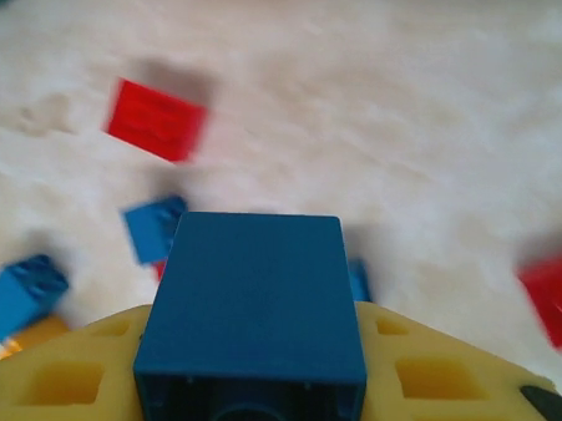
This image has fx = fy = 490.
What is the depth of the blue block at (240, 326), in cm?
7.4
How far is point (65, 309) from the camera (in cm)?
30.8
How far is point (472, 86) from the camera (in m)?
0.233
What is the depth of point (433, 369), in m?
0.068
